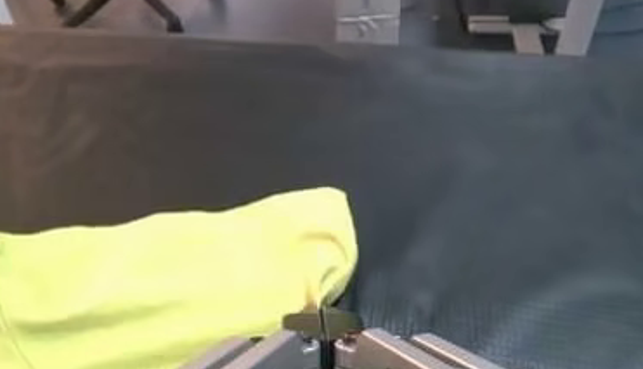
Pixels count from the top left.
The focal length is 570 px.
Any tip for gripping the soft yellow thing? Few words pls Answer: Pinch an edge, lift slowly
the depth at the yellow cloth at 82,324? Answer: The depth is 9.5 in.
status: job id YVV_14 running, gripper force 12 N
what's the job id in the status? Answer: Job id is YVV_14
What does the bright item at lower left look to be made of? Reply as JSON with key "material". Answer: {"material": "fabric"}
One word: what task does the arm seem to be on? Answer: Folding
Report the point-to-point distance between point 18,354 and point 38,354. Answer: Approximately 0.4 in.
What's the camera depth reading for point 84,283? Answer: Looks like 9.8 in.
